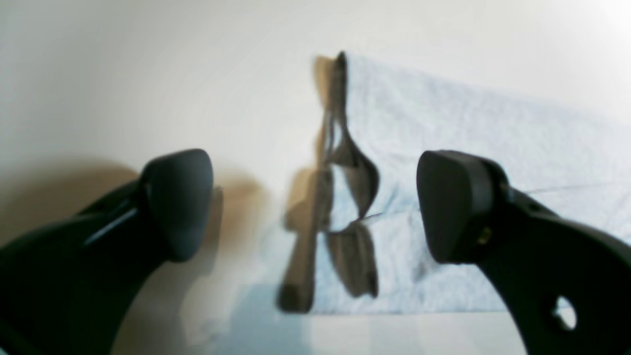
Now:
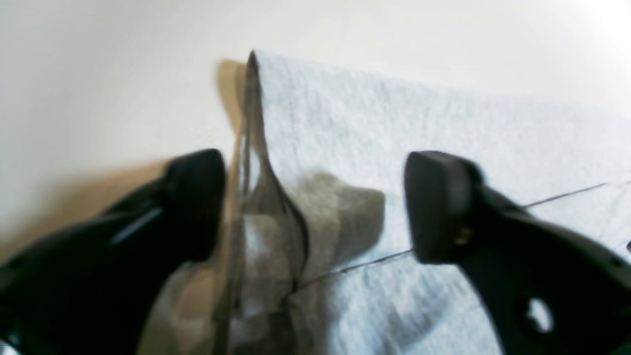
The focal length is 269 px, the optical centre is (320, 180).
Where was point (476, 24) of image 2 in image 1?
[485, 58]
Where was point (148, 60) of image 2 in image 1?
[268, 86]
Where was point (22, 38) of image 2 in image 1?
[204, 73]
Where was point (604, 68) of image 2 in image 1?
[598, 90]
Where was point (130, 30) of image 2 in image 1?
[259, 68]
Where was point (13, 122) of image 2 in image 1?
[199, 121]
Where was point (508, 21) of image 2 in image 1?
[512, 54]
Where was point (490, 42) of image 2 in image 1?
[496, 70]
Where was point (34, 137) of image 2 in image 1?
[209, 130]
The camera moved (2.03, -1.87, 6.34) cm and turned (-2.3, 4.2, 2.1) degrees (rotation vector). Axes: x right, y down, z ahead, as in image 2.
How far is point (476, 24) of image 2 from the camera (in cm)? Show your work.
Match in image 1: (485, 58)
Lens distortion: small
With the camera's turn undone = (485, 58) rotated by (2.3, -4.2, -2.1) degrees = (457, 44)
Disparity in y = 44 − 24 = 20 px
Pixels from centre = 44 − 180 = -136 px
Depth = (focal length × move down − pixels from centre × move ahead) ÷ disparity = (269 × (-1.87) − (-136) × 6.34) ÷ 20 = (-503.03 − (-862.24)) ÷ 20 = 359.21 ÷ 20 = 18.0 cm
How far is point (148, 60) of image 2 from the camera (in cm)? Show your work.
Match in image 1: (268, 86)
Lens distortion: small
With the camera's turn undone = (268, 86) rotated by (2.3, -4.2, -2.1) degrees = (243, 74)
Disparity in x = 243 − 148 = 95 px
Pixels from centre = 243 − 320 = -77 px
Depth = (focal length × move right − pixels from centre × move ahead) ÷ disparity = (269 × 2.03 − (-77) × 6.34) ÷ 95 = (546.07 − (-488.18)) ÷ 95 = 1034.25 ÷ 95 = 10.9 cm
